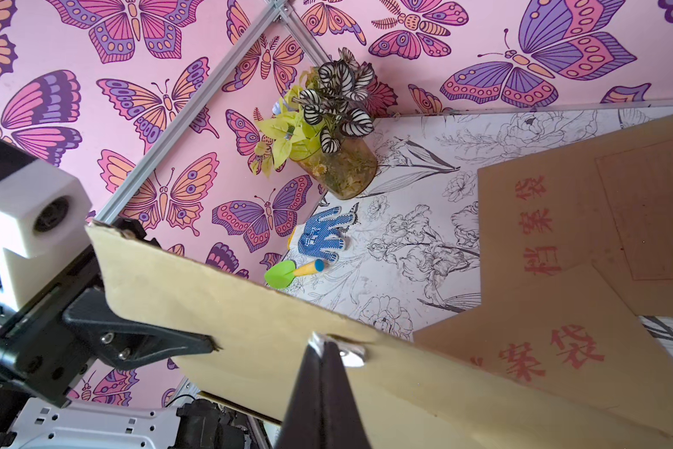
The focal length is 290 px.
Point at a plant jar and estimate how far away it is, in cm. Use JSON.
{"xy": [343, 170], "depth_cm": 68.0}
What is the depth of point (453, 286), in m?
0.44
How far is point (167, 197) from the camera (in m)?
0.69
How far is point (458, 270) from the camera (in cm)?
45.1
